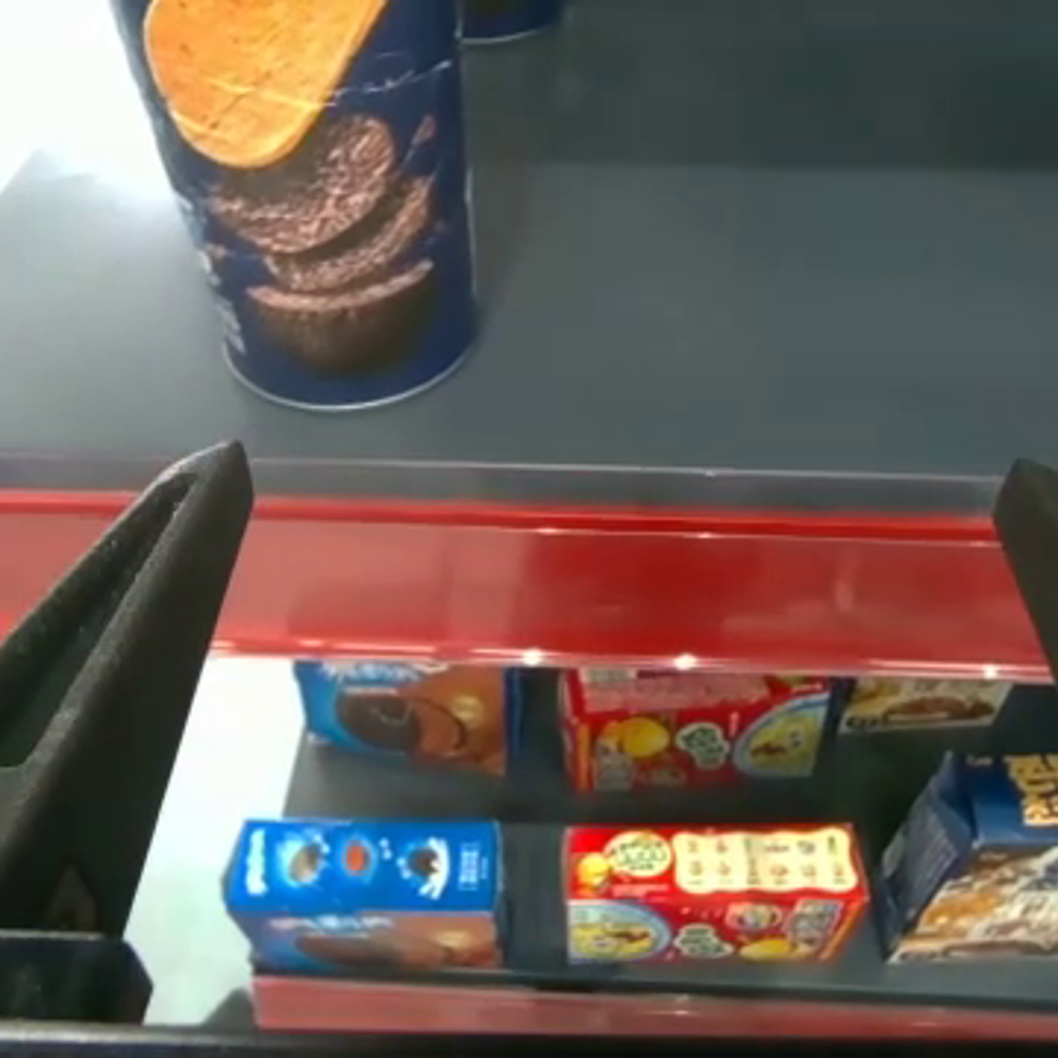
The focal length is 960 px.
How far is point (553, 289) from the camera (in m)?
0.261
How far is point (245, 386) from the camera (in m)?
0.239
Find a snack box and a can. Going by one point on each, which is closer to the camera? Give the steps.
Snack box: at (706, 894), depth ≈ 46.4 cm
Can: at (301, 104), depth ≈ 18.1 cm
Depths: 18.1 < 46.4
Closer to the camera: can
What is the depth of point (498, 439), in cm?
22.2
